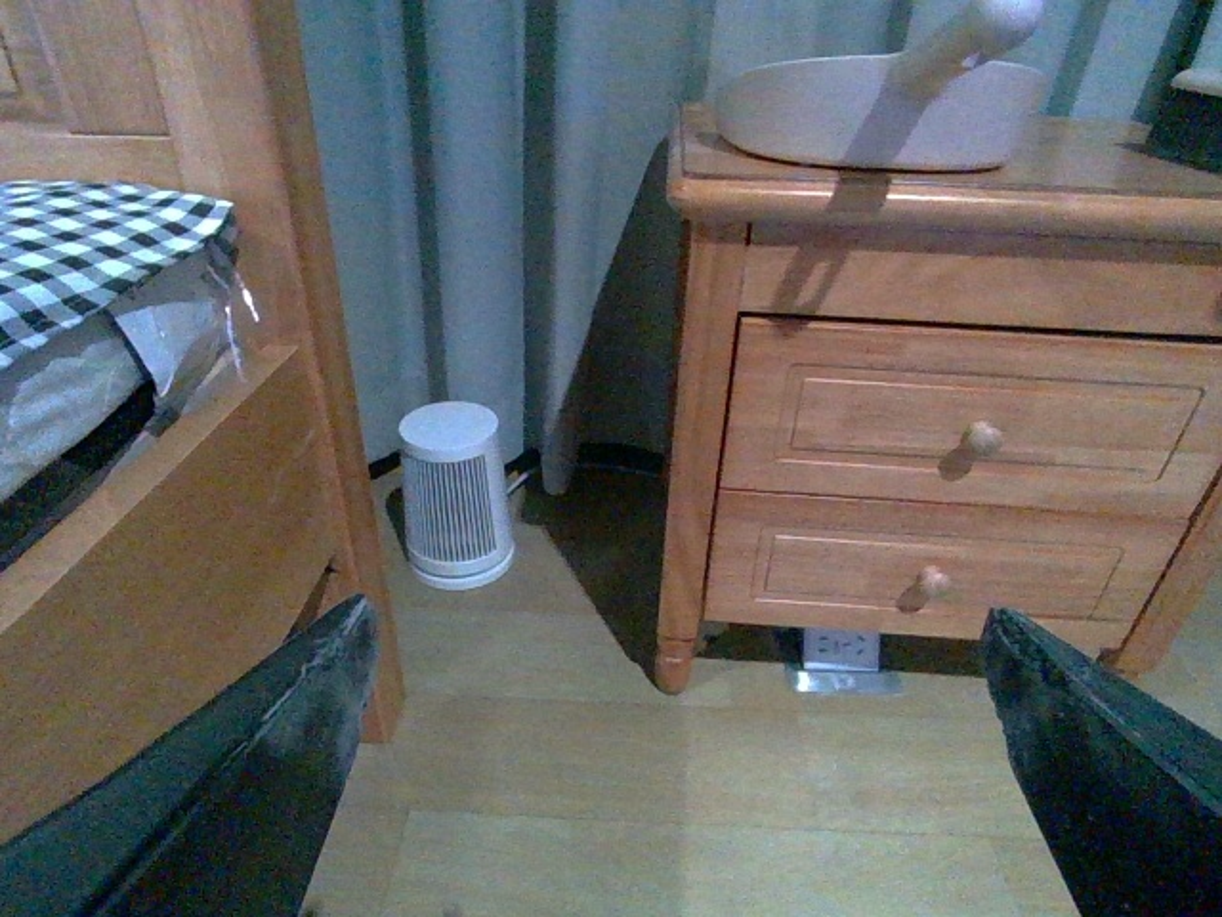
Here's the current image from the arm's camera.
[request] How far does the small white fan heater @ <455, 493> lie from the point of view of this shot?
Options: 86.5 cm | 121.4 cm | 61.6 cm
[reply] 86.5 cm
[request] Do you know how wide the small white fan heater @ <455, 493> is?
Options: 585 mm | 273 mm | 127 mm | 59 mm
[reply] 127 mm
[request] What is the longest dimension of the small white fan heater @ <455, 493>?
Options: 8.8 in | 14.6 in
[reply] 8.8 in
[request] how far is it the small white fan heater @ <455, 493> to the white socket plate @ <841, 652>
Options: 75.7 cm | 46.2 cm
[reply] 46.2 cm
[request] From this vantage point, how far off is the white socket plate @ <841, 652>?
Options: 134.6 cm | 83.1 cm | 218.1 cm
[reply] 83.1 cm
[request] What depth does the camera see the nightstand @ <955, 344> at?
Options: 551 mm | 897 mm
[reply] 551 mm
